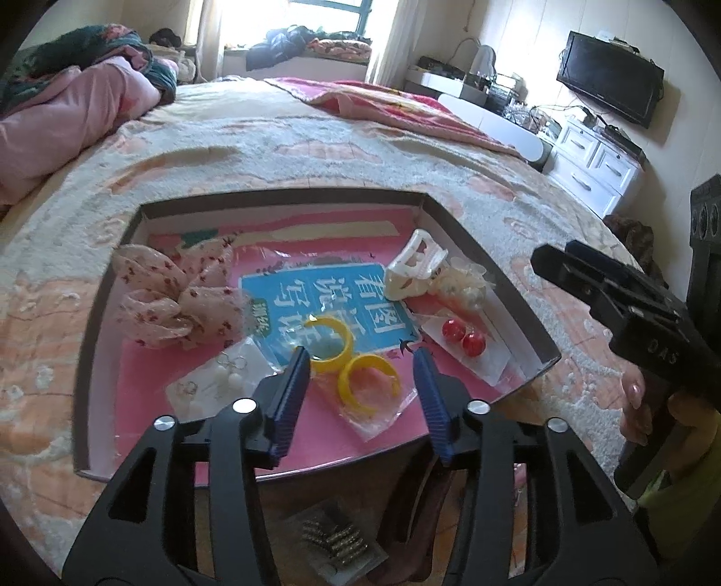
**Question:** What distance is pixel [503, 407] from the camera at?
(1) 13.7 in
(2) 6.5 in
(3) 28.8 in
**Answer:** 2

**Question:** Find the distance between pixel [425, 469] and the camera.
(1) 4.8 in
(2) 3.0 in
(3) 7.8 in
(4) 1.9 in
**Answer:** 1

**Question:** Pixel [176, 284] is less than 12 in from camera, true?
(1) Yes
(2) No
**Answer:** 1

**Question:** What's the distance to pixel [203, 111] from the camera position?
(1) 22.2 in
(2) 14.5 in
(3) 34.1 in
**Answer:** 1

**Question:** Which is at less depth: pixel [444, 489] or pixel [455, 440]?
(1) pixel [455, 440]
(2) pixel [444, 489]
**Answer:** 1

**Question:** What's the straight distance from pixel [328, 157] over to pixel [176, 284]?
(1) 8.2 in
(2) 13.0 in
**Answer:** 2

**Question:** Measure the straight-line distance from pixel [503, 407] to pixel [455, 440].
(1) 7.6 in
(2) 11.0 in
(3) 5.3 in
(4) 3.7 in
**Answer:** 3

